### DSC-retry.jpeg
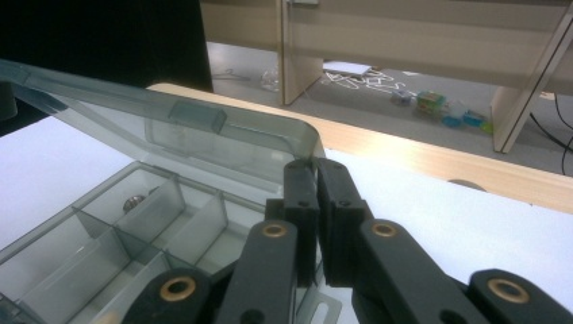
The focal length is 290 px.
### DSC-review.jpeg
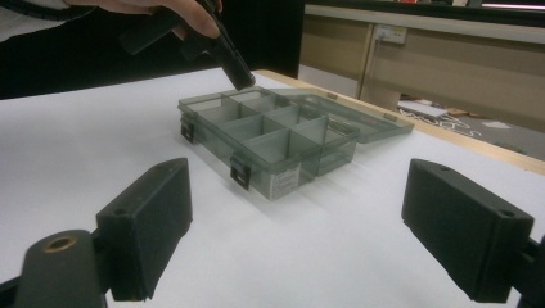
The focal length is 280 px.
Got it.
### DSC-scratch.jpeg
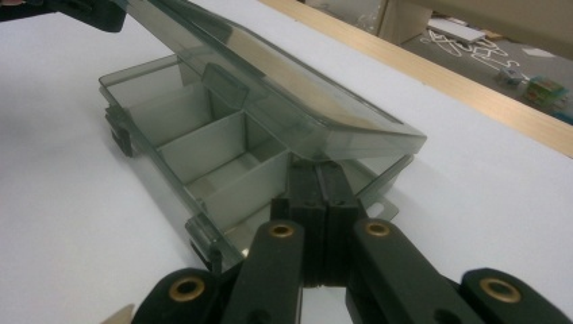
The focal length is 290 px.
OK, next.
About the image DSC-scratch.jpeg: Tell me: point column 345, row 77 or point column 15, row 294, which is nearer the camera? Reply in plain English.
point column 15, row 294
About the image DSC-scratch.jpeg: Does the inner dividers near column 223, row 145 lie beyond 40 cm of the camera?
no
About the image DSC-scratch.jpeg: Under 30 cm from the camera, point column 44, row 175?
yes
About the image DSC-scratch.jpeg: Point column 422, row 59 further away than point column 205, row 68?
yes
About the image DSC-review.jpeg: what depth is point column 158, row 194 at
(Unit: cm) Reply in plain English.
Around 7 cm.
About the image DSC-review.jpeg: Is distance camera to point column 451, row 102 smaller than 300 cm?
yes
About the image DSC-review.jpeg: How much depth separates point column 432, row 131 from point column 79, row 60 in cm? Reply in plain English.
My estimate is 19 cm.
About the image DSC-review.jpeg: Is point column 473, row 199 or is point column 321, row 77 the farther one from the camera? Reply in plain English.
The more distant is point column 321, row 77.
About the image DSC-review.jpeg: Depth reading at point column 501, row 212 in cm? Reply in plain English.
I'd say 7 cm.
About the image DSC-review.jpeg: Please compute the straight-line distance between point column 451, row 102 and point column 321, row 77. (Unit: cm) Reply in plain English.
approx 92 cm
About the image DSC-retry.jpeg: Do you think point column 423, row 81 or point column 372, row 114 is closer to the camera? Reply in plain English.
The nearer one is point column 372, row 114.
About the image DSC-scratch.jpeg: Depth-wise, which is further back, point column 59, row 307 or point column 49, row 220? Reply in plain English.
Point column 49, row 220 sits farther back.
